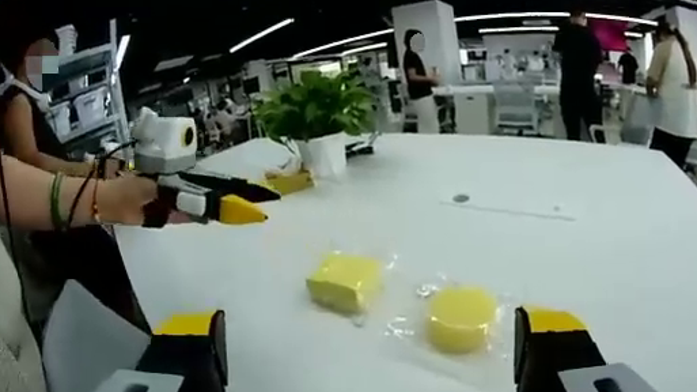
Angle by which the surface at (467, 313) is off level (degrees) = 3
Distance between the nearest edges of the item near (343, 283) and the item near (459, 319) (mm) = 90
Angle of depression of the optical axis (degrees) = 22
